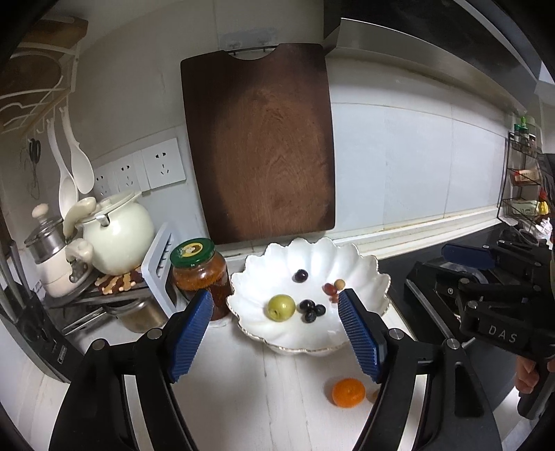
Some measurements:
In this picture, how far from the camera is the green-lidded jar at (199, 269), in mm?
331 mm from the camera.
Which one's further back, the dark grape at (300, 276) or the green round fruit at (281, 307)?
the dark grape
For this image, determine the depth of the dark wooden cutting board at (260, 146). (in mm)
About 362 mm from the camera.
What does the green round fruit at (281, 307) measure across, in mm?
Approximately 53 mm.
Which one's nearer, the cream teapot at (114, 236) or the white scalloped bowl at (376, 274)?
The cream teapot.
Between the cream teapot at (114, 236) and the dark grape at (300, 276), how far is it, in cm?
Best guess: 36.5 cm.
